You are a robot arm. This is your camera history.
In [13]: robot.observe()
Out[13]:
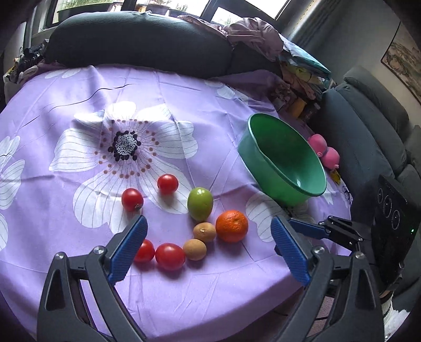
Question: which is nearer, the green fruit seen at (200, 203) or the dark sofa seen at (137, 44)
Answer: The green fruit.

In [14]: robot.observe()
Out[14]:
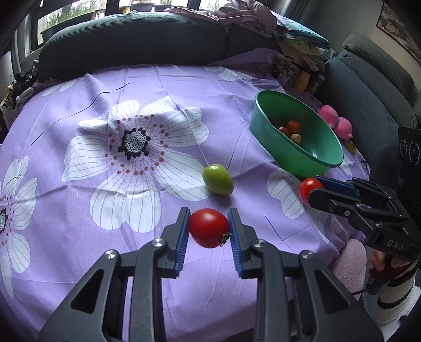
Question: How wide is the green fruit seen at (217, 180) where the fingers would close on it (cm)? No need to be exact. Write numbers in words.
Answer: Three centimetres.

